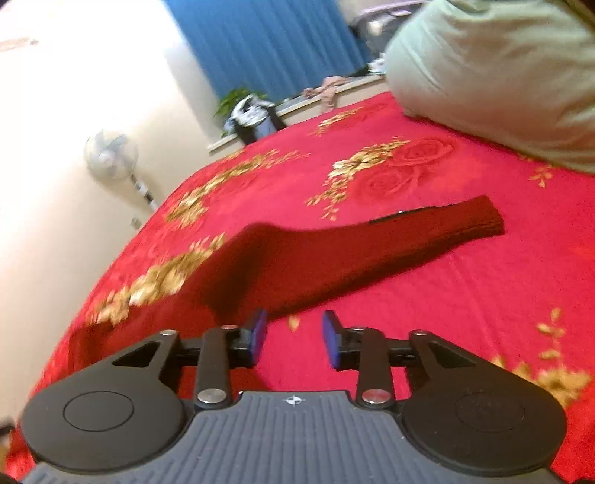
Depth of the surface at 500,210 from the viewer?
~30.2 cm
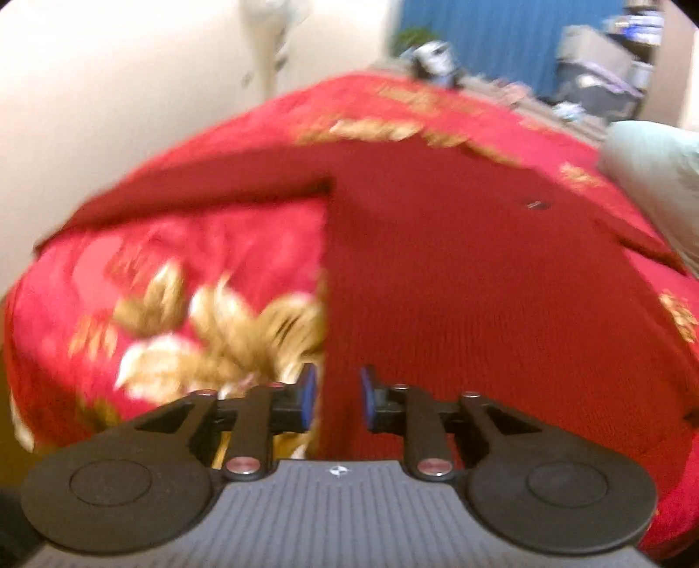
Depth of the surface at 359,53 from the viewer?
~174.3 cm
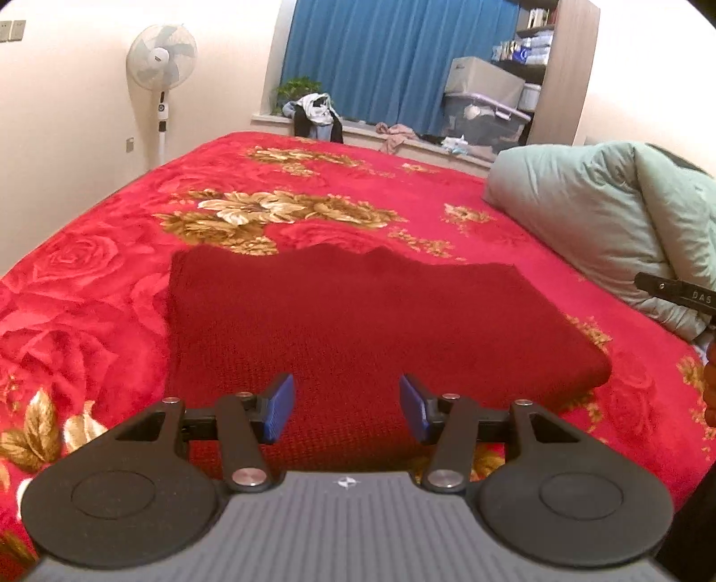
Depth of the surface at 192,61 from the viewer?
~142.7 cm
